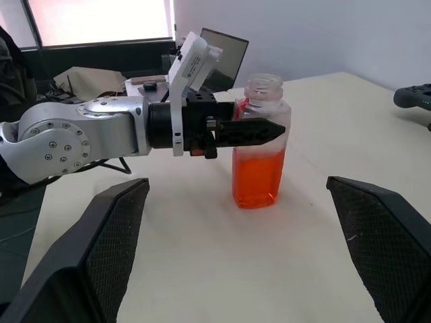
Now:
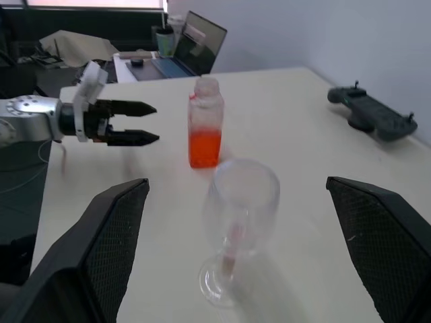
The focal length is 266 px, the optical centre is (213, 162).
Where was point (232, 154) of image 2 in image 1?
[295, 186]
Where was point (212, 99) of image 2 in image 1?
[274, 105]
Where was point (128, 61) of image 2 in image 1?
[141, 86]
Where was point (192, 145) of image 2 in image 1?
[242, 177]
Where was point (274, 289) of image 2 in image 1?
out of view
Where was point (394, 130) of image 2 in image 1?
out of view
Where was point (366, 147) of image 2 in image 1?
out of view
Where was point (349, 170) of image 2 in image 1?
out of view
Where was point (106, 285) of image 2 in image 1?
on the gripper
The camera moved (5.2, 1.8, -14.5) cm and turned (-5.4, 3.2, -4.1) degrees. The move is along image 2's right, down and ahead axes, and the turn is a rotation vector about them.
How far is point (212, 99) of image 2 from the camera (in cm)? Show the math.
In image 1: (274, 105)
Lens distortion: small
Corrected for the turn = (274, 105) rotated by (5.4, -3.2, 4.1) degrees = (265, 83)
Disparity in x = 265 - 212 = 53 px
Pixels from centre = 265 - 213 = 52 px
Depth = (focal length * move right - pixels from centre * move ahead) / disparity = (266 * 5.2 - 52 * (-14.5)) / 53 = (1383.2 - (-754)) / 53 = 2137.2 / 53 = 40.3 cm
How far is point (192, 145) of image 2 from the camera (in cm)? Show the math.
In image 1: (242, 177)
Lens distortion: small
Corrected for the turn = (242, 177) rotated by (5.4, -3.2, 4.1) degrees = (227, 153)
Disparity in x = 227 - 192 = 35 px
Pixels from centre = 227 - 213 = 14 px
Depth = (focal length * move right - pixels from centre * move ahead) / disparity = (266 * 5.2 - 14 * (-14.5)) / 35 = (1383.2 - (-203)) / 35 = 1586.2 / 35 = 45.3 cm
